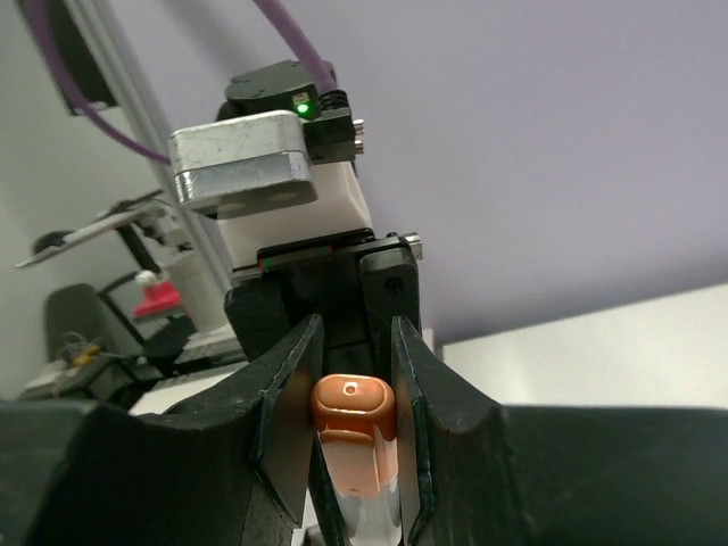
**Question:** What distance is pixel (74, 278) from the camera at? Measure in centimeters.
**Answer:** 274 cm.

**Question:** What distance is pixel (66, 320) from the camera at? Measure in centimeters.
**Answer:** 279 cm.

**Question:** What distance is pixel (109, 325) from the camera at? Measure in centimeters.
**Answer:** 284 cm.

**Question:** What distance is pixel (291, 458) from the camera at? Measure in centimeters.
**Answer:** 9 cm.

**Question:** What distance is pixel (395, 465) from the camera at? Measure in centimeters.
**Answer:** 12 cm.

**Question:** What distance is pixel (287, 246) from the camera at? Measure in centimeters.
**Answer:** 17 cm.

